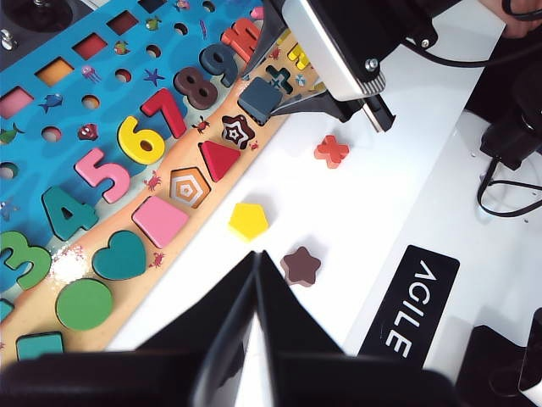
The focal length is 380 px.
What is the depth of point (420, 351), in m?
0.449
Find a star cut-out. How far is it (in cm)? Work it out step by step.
Pixel: (300, 266)
Edges: (287, 255), (314, 282)
Apparent span = √((314 − 287)² + (282 − 255)²) = 38 px
Actual span ≈ 3.9 cm
Depth = focal length × actual span ÷ apparent span = 380 × 3.9 ÷ 38 = 39.0 cm
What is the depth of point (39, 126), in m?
0.334
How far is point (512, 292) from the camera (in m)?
0.523
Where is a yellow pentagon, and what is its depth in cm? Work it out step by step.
Pixel: (249, 224)
Edges: (237, 204), (258, 235)
Apparent span = √((258 − 237)² + (235 − 204)²) = 37 px
Actual span ≈ 3.8 cm
Depth = focal length × actual span ÷ apparent span = 380 × 3.8 ÷ 37 = 39.0 cm
